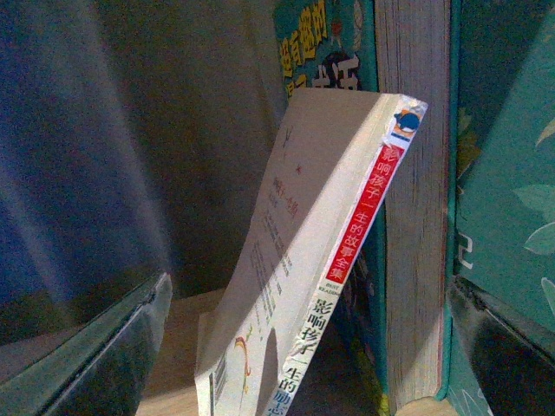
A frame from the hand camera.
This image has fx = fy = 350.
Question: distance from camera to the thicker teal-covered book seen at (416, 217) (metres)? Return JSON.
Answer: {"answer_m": 0.159}

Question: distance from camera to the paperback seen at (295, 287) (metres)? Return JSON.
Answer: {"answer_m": 0.129}

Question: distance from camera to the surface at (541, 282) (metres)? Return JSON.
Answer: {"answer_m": 0.125}

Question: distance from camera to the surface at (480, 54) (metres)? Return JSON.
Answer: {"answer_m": 0.127}

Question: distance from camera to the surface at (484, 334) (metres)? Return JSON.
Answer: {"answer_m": 0.085}

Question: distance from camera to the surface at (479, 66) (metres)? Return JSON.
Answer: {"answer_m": 0.129}

